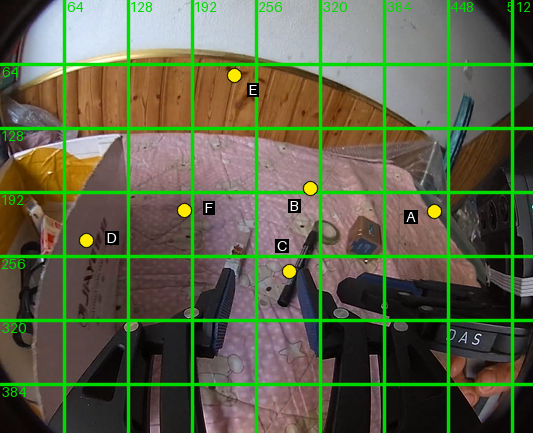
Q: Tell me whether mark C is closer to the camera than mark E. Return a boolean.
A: true
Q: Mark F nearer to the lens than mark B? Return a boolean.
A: true
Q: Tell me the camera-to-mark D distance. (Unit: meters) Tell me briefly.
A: I'd say 0.115m.
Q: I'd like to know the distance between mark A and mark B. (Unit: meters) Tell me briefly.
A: ~0.549m
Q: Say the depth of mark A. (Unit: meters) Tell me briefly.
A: The camera is 0.567m from mark A.
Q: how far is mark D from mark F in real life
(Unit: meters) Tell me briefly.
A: roughly 0.180m
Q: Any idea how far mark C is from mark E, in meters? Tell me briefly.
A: Roughly 0.473m.
